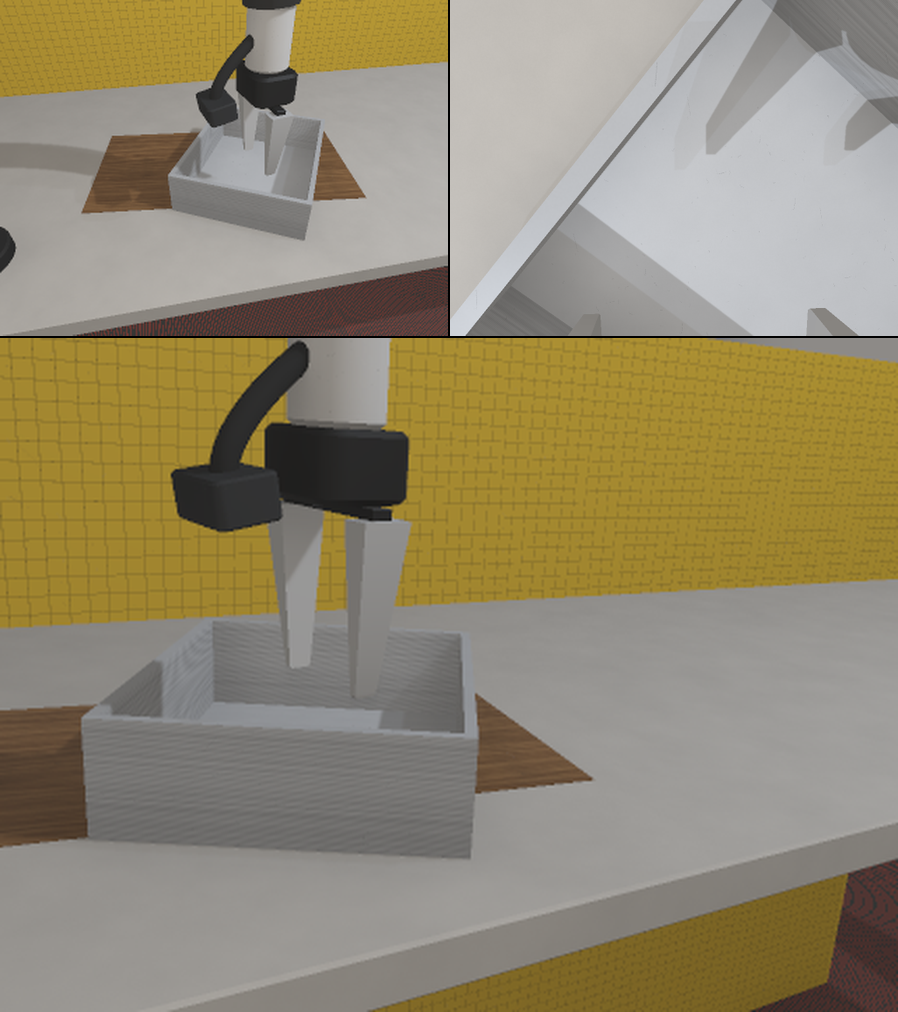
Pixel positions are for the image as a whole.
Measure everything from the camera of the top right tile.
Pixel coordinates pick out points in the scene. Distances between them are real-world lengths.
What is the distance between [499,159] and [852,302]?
197mm

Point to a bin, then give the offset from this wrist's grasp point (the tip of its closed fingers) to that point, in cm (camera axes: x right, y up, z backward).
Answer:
(725, 188), offset (1.6, 3.8, -6.7)

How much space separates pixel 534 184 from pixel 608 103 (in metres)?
0.054

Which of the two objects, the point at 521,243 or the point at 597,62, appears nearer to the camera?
the point at 521,243

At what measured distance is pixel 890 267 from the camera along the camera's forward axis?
0.177 m

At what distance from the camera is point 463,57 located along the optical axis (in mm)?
156

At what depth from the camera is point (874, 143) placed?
166 millimetres

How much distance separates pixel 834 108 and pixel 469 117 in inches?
6.88

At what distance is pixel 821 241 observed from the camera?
174mm

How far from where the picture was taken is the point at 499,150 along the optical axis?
164 mm

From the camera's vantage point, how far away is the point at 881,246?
17.5 centimetres

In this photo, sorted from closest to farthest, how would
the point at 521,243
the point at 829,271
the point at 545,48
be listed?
the point at 521,243 → the point at 545,48 → the point at 829,271

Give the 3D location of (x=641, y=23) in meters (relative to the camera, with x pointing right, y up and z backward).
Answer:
(-0.015, 0.067, -0.156)

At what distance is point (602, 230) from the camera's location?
0.169m

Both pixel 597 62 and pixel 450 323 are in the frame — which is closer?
pixel 450 323

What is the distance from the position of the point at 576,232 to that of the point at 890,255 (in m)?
0.163

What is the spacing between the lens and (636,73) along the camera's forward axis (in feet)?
0.524

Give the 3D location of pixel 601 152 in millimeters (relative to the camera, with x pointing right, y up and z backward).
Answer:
(-21, 4, -98)
